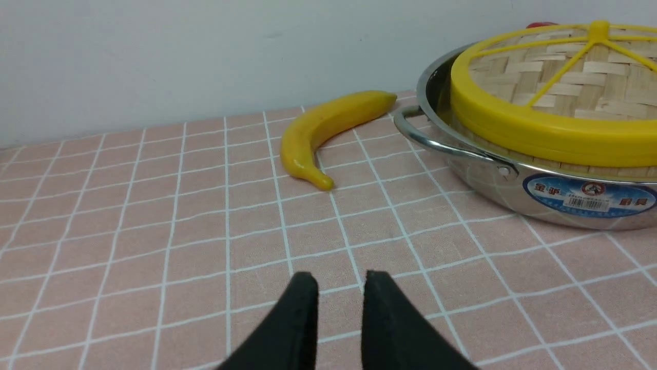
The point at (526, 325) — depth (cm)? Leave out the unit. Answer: 29.0
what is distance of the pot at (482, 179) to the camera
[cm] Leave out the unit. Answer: 34.9
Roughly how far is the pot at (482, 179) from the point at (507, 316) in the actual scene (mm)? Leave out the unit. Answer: 103
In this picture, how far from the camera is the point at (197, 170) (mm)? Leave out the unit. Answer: 458
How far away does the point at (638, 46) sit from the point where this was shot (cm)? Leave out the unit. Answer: 35.4
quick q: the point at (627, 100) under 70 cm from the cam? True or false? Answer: true
